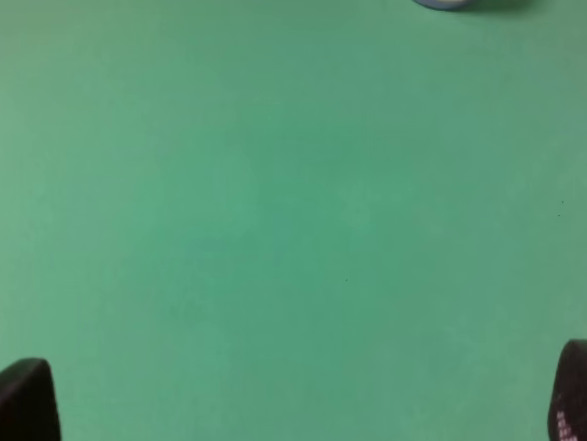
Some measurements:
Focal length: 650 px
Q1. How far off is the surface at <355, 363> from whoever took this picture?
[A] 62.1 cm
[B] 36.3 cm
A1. [B] 36.3 cm

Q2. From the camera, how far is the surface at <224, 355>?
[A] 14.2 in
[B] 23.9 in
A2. [A] 14.2 in

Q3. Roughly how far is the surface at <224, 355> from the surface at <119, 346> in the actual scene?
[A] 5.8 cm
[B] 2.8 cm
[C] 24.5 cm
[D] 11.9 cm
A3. [A] 5.8 cm

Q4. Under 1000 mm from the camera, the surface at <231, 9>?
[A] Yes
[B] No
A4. [A] Yes

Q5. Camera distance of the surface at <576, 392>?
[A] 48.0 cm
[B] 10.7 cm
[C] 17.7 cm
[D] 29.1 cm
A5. [B] 10.7 cm

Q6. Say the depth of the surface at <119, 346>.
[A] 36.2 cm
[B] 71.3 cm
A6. [A] 36.2 cm

